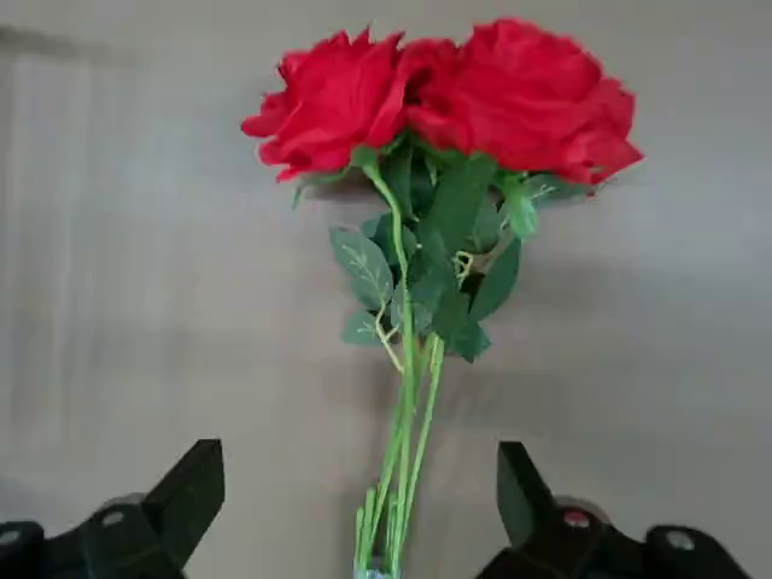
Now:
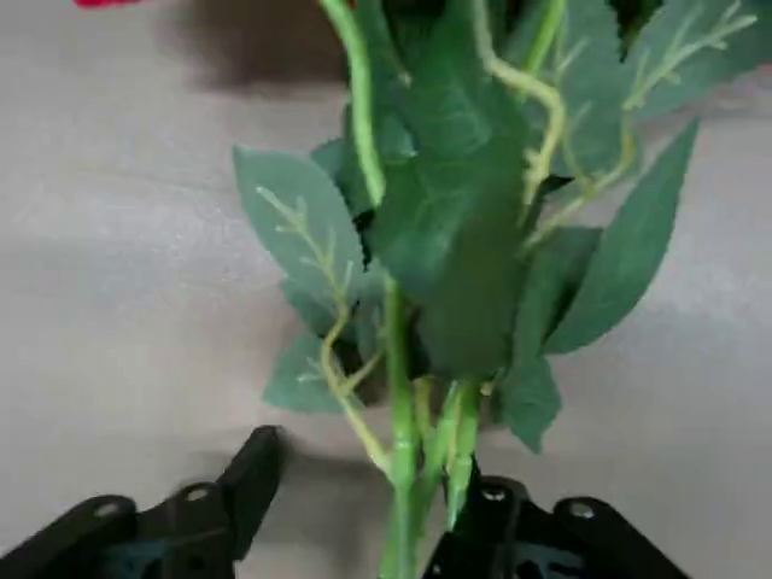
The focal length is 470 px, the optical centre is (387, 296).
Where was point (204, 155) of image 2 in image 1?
[314, 230]
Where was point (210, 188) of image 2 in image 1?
[318, 246]
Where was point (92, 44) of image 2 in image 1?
[260, 177]
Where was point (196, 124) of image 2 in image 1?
[310, 215]
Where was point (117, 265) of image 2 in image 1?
[275, 284]
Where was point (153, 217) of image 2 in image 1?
[291, 261]
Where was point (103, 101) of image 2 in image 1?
[265, 205]
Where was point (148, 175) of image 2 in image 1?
[288, 240]
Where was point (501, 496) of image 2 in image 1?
on the gripper
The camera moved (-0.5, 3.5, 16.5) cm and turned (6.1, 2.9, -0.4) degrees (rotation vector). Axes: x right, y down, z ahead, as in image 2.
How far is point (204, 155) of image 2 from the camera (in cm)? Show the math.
Same point in image 1: (314, 230)
Lens distortion: small
Corrected for the turn = (314, 230) rotated by (-6.1, -2.9, 0.4) degrees = (290, 280)
Shift in y = 280 − 155 = 125 px
Pixels from centre = 280 − 296 = -16 px
Depth = (focal length × move down − pixels from centre × move ahead) / shift = (470 × 3.5 − (-16) × 16.5) / 125 = (1645 − (-264)) / 125 = 1909 / 125 = 15.3 cm
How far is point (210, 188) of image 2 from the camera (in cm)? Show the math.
Same point in image 1: (318, 246)
Lens distortion: small
Corrected for the turn = (318, 246) rotated by (-6.1, -2.9, 0.4) degrees = (294, 295)
Shift in y = 295 − 188 = 107 px
Pixels from centre = 295 − 296 = -1 px
Depth = (focal length × move down − pixels from centre × move ahead) / shift = (470 × 3.5 − (-1) × 16.5) / 107 = (1645 − (-16.5)) / 107 = 1661.5 / 107 = 15.5 cm
